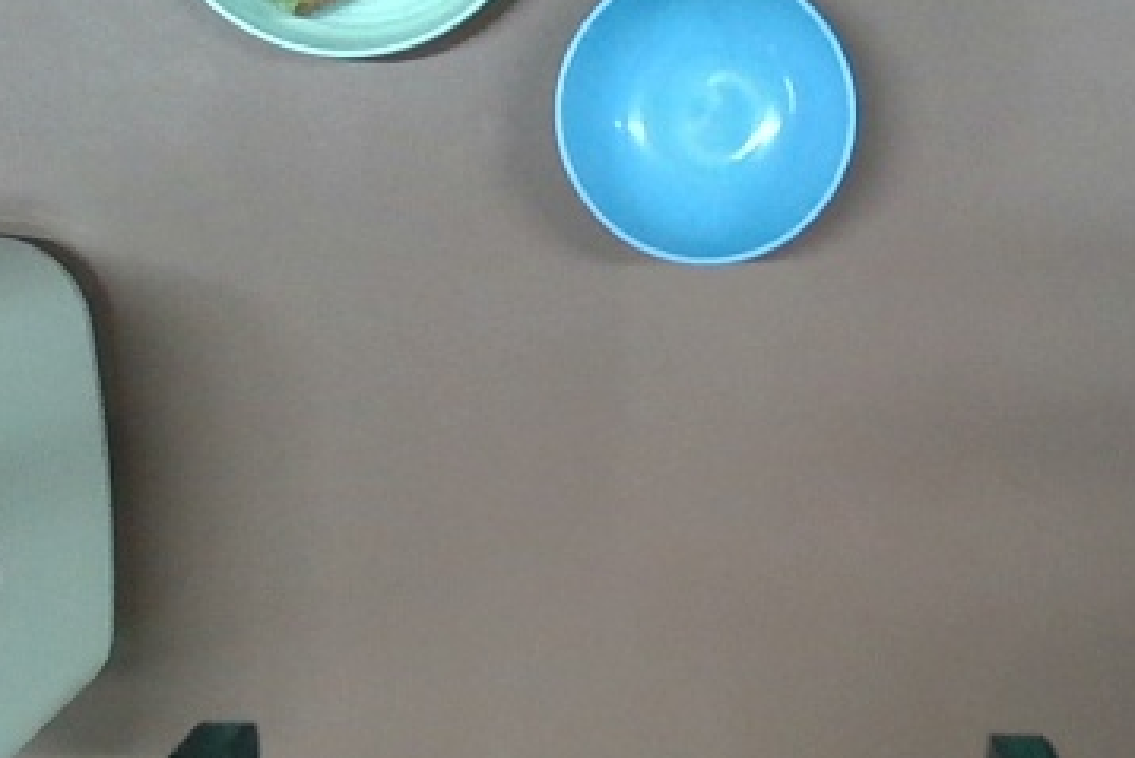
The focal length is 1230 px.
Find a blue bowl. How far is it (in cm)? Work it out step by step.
Location: (708, 109)
Endpoints: (556, 112), (854, 112)
Span in the image = 854 − 556 = 298 px
Physical span ≈ 13.6 cm
Depth = focal length × physical span / span in the image = 1230 × 13.6 / 298 = 56.1 cm
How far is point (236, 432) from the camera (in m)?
0.645
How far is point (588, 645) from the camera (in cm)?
66.4
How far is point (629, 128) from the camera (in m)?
0.592
